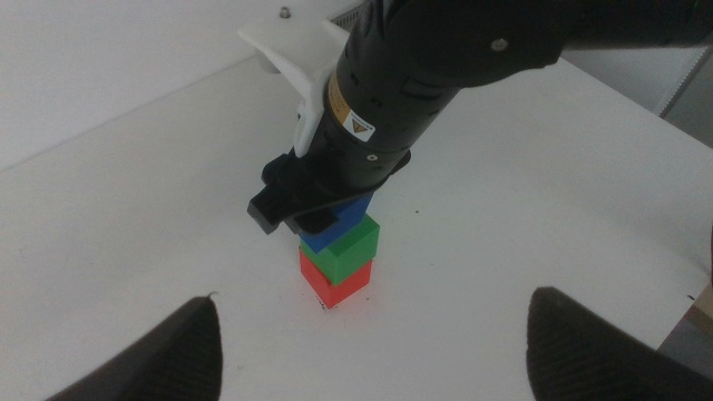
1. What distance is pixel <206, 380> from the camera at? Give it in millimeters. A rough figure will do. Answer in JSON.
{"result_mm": 108}
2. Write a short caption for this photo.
A black robot arm with a gripper reaches down to a small stack of coloured blocks on a white surface.
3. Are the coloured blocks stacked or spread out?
The blocks are stacked on top of one another.
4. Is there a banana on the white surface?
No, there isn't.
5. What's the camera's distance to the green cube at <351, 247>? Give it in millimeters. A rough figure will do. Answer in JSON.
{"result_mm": 416}
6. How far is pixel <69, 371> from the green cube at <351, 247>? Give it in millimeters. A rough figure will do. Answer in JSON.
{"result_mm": 276}
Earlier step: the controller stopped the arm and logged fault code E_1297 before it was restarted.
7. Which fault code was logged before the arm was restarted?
E_1297
